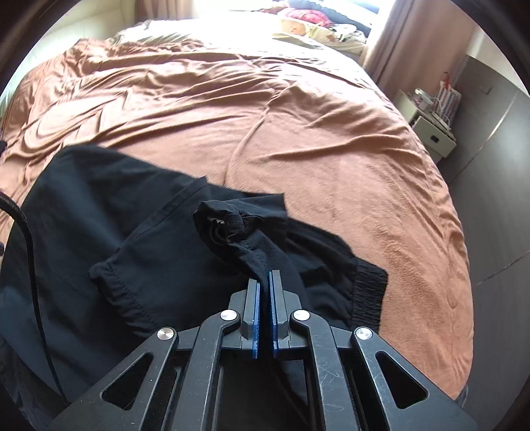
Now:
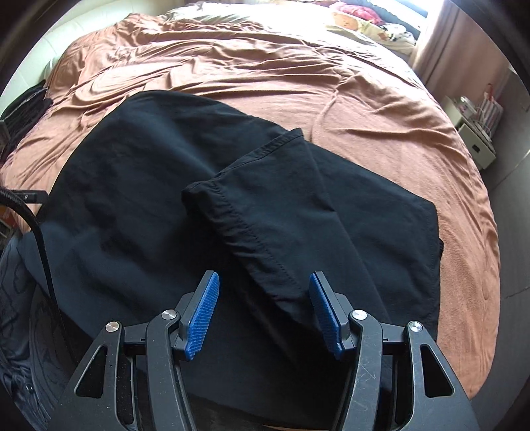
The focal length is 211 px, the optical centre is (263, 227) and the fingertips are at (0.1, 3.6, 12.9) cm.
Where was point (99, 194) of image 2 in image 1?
[37, 266]
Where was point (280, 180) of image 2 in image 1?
[176, 247]
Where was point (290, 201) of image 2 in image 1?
[187, 270]
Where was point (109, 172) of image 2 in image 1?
[41, 244]
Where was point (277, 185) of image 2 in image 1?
[173, 254]
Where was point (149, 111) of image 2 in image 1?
[68, 173]
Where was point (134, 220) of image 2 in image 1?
[66, 295]
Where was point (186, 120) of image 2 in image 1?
[97, 182]
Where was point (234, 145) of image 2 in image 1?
[135, 209]
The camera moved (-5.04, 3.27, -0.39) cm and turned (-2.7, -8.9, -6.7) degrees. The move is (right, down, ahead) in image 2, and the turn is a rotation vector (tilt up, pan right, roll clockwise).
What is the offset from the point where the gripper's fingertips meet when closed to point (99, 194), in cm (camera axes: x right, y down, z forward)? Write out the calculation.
Same point in image 1: (37, 266)
Lens distortion: too large to triangulate
Depth by eye ≈ 14.9 cm
Right of the camera ≈ -15.1 cm
Down from the camera ≈ -3.0 cm
From the fingertips = (right, down, depth) - fingertips = (-15.1, -3.0, 14.9) - (0.1, 3.6, 12.9) = (-15.2, -6.6, 2.0) cm
Between the fingers? no
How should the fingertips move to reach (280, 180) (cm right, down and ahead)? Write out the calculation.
Same point in image 1: (176, 247)
Lens distortion: too large to triangulate
Depth by eye ≈ 14.6 cm
Right of the camera = (x - centre x) * depth / focal length = (280 - 263) * 14.6 / 211 = 1.2 cm
Down from the camera = (y - centre y) * depth / focal length = (180 - 227) * 14.6 / 211 = -3.3 cm
From the fingertips = (right, down, depth) - fingertips = (1.2, -3.3, 14.6) - (0.1, 3.6, 12.9) = (1.1, -6.9, 1.7) cm
Between the fingers? no
